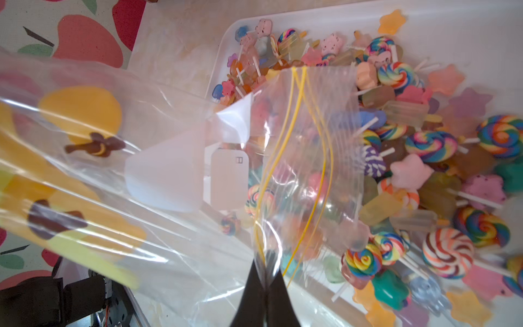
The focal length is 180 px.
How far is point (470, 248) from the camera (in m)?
0.118
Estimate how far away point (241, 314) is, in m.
0.059
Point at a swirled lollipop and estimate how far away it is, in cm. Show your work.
Position in the image: (434, 145)
Endpoints: (431, 131), (431, 162)
Size in the image = 162 - 131 = 31 px
Physical size: about 2.1 cm
Distance from the camera = focal length * physical size / size in the image = 180 * 2.1 / 31 = 12.2 cm
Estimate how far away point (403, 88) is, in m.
0.140
